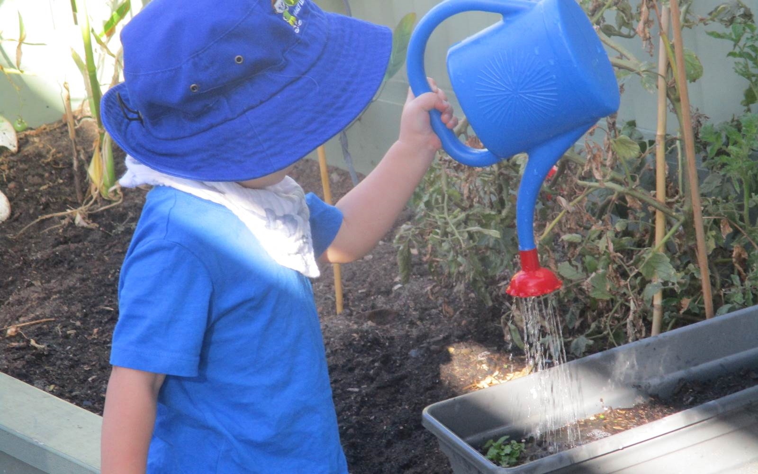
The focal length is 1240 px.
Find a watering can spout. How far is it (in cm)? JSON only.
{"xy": [525, 217], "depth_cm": 125.9}
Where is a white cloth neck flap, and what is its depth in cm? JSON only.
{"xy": [253, 210], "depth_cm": 128.3}
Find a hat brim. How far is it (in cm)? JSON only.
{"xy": [271, 117], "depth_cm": 121.3}
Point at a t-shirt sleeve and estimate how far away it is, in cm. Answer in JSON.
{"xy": [162, 309], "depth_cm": 118.2}
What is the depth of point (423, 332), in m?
2.110
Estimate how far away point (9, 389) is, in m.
1.935
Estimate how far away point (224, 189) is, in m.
1.265
